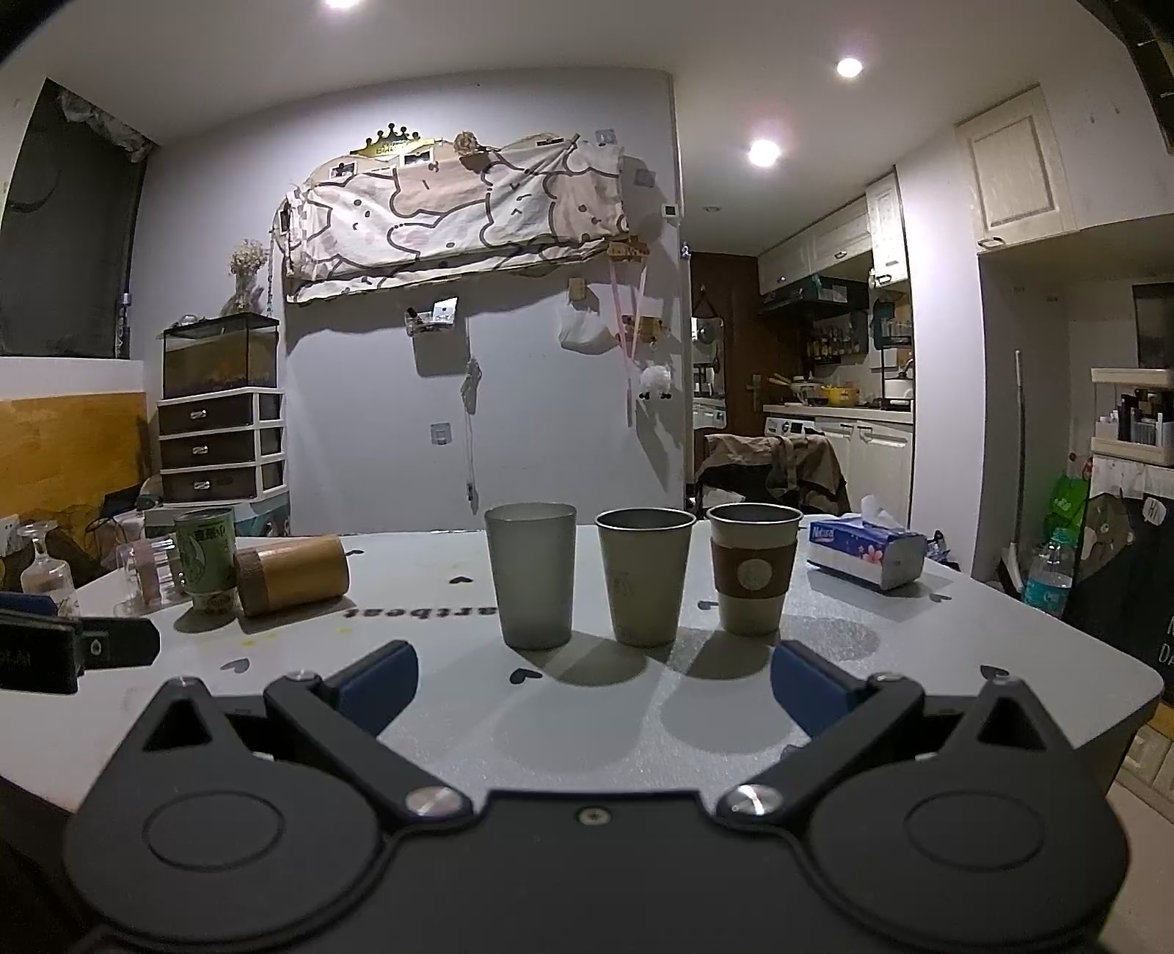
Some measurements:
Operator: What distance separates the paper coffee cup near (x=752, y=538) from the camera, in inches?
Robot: About 16.6 inches
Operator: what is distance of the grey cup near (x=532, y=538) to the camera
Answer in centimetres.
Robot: About 41.1 centimetres
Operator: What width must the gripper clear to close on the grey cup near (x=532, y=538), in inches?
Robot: About 2.5 inches
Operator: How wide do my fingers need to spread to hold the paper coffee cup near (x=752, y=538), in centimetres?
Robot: About 6.6 centimetres
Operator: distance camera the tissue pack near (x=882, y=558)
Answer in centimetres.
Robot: About 50.8 centimetres
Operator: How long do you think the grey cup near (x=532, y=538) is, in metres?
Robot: About 0.122 metres
